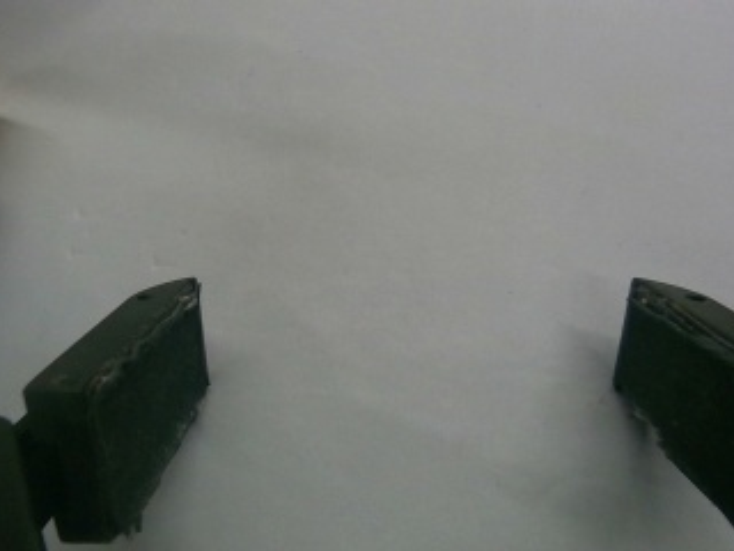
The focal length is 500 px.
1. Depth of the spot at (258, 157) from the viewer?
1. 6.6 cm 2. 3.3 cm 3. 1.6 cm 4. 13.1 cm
4
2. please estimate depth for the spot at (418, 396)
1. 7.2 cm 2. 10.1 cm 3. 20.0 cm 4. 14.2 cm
2
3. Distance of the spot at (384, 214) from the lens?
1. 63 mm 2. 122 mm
2
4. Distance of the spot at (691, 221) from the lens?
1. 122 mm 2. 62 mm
1
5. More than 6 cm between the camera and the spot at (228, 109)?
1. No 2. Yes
2
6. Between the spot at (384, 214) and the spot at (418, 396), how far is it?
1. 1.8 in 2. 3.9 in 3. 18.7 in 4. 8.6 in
1
